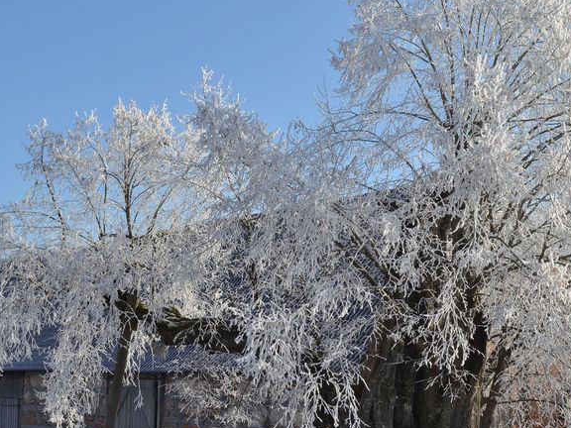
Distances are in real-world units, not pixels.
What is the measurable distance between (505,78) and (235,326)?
5945 millimetres

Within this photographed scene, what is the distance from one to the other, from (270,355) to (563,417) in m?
6.96

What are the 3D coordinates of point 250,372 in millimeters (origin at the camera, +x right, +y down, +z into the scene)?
(-465, 2095, 11453)

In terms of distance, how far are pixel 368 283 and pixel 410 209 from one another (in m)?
1.48

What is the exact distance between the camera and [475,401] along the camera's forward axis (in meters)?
14.1

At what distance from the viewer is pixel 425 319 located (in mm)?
12884

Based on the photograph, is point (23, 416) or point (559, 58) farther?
point (23, 416)

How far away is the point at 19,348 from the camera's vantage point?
638 inches

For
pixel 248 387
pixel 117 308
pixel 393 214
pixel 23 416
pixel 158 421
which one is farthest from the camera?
pixel 23 416

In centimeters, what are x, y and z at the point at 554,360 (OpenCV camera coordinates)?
(423, 230, 1329)

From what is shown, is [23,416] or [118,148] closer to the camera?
[118,148]

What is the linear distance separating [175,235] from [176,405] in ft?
27.3

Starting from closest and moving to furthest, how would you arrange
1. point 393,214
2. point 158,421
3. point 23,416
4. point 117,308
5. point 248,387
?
1. point 393,214
2. point 117,308
3. point 248,387
4. point 158,421
5. point 23,416

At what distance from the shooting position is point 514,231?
12.6m

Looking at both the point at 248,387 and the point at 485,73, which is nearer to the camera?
the point at 485,73

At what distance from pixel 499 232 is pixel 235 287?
16.4 feet

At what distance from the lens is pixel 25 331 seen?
15.2m

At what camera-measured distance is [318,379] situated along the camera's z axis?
1198 centimetres

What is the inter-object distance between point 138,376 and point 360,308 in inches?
418

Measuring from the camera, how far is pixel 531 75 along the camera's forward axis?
13.1 m

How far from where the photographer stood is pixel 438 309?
40.0ft

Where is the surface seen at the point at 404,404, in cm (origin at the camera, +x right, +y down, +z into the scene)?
(195, 313, 1398)

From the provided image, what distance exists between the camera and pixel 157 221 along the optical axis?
53.3ft
